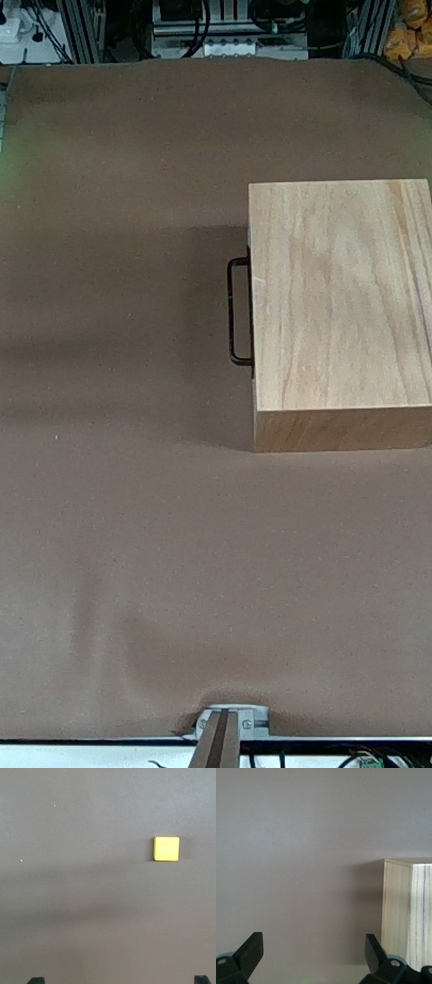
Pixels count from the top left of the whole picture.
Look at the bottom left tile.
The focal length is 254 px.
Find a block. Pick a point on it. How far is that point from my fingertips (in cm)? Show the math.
Where the fingertips would meet: at (120, 980), depth ≈ 16.4 cm
Block: at (166, 849), depth ≈ 54.2 cm
Forward = object depth − fingertip depth = 54.2 − 16.4 = 37.8 cm
Right of the fingertips ≈ 7.5 cm
Down from the fingertips ≈ -14.4 cm
Distance = √(forward² + right² + down²) = √(37.8² + 7.5² + (-14.4)²) = 41.1 cm
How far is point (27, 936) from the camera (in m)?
0.639
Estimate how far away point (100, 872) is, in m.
0.598
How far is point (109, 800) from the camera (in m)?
0.558
